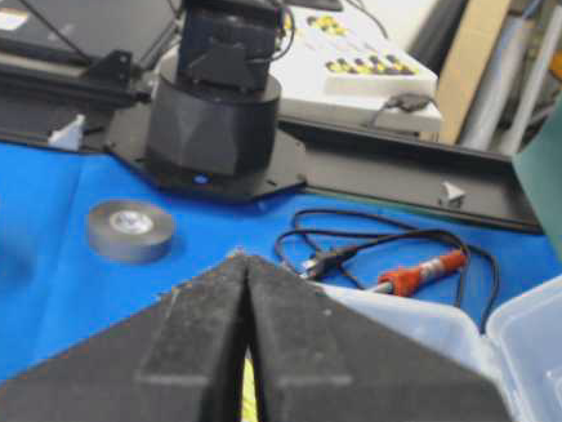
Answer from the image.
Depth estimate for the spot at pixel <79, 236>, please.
675 millimetres
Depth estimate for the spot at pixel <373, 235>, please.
766 millimetres
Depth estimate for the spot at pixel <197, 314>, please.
105 millimetres
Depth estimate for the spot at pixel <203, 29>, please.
724 millimetres
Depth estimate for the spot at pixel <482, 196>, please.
900 millimetres
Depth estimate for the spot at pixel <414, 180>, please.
904 millimetres
